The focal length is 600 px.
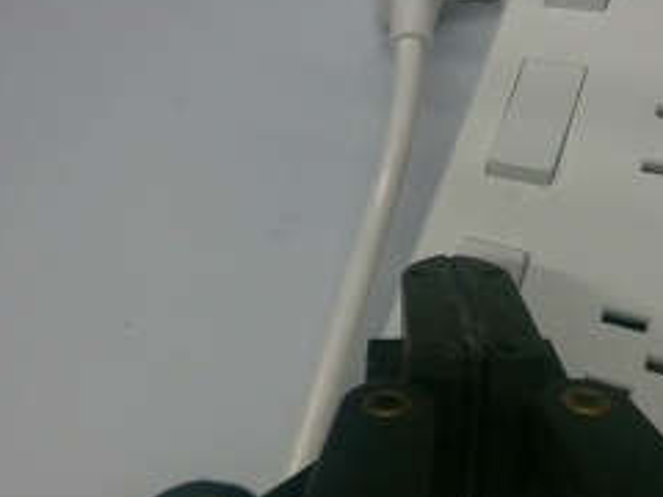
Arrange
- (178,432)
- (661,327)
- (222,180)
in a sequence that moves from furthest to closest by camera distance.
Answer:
(222,180) → (178,432) → (661,327)

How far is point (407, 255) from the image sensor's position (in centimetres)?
14.9

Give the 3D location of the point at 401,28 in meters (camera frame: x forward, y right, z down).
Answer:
(0.149, 0.018, -0.054)

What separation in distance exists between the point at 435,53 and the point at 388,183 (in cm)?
5.5

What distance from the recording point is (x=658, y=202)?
0.108 m

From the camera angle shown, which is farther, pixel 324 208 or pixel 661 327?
pixel 324 208

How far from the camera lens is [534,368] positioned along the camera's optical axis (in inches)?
2.61

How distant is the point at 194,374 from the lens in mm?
158

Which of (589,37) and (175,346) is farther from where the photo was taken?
(175,346)

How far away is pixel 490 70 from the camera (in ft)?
0.436

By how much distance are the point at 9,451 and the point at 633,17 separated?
189 mm

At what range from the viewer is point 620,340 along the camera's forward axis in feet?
0.331

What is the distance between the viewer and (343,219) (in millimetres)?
160

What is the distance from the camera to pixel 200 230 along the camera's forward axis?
0.175 m

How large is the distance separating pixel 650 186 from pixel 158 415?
0.418 ft

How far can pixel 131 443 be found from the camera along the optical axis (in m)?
0.157

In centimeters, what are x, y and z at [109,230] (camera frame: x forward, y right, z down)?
(18.7, -6.5, -0.5)

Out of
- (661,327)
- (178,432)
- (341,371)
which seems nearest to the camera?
(661,327)

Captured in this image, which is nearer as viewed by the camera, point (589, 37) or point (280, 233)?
point (589, 37)

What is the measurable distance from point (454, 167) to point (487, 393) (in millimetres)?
69

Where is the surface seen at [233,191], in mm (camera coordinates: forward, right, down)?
(177, -27, -16)

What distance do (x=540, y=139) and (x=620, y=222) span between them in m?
0.024

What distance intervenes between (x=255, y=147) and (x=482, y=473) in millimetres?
131
